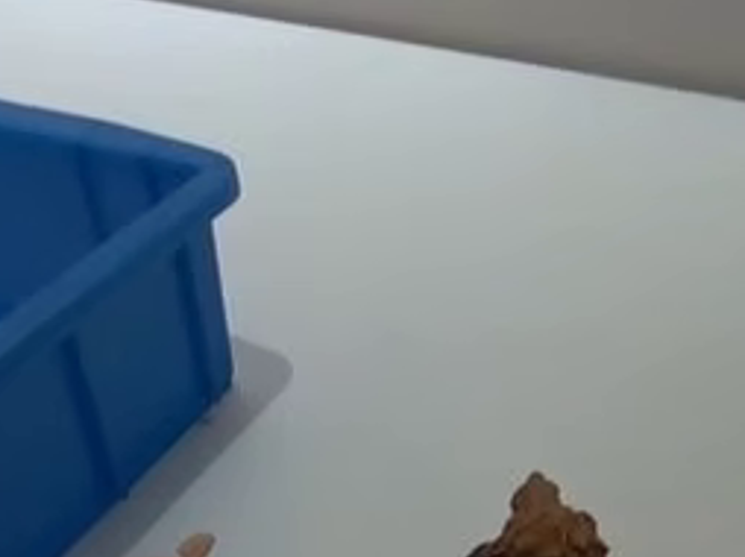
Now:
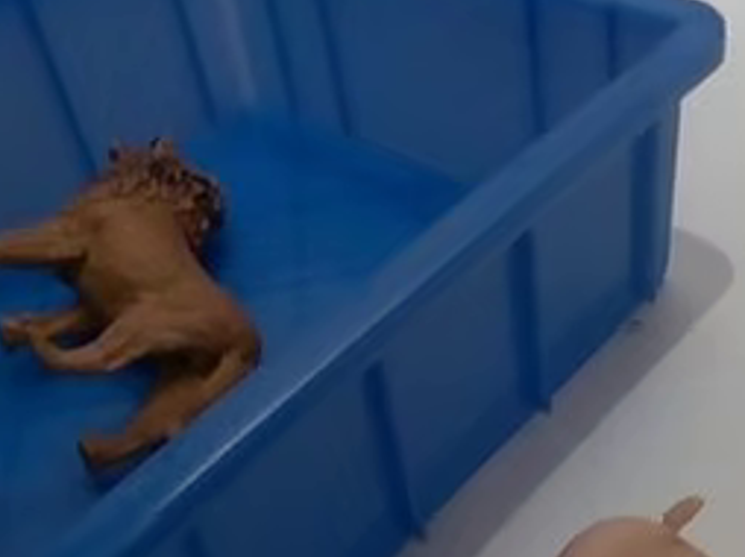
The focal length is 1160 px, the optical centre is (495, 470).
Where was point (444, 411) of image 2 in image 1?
[14, 501]
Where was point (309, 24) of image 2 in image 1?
out of view
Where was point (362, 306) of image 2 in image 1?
out of view
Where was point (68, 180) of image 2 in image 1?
out of view
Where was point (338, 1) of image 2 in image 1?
out of view
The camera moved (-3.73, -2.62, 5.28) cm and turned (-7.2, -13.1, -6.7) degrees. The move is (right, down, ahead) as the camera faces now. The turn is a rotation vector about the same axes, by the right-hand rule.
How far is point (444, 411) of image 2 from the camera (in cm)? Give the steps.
Same point in image 1: (14, 501)
Lens distortion: small
With the camera's turn undone = (14, 501) rotated by (7.2, 13.1, 6.7) degrees = (308, 319)
Shift in x = 308 - 444 = -136 px
Pixels from centre = 308 - 495 = -187 px
Depth = (focal length * move right - pixels from centre * move ahead) / shift = (1160 * (-3.73) - (-187) * 5.28) / (-136) = (-4326.8 - (-987.36)) / (-136) = -3339.44 / (-136) = 24.6 cm
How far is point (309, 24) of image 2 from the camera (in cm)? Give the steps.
Same point in image 1: out of view, so can't triangulate
Depth by eye ≈ 33.5 cm
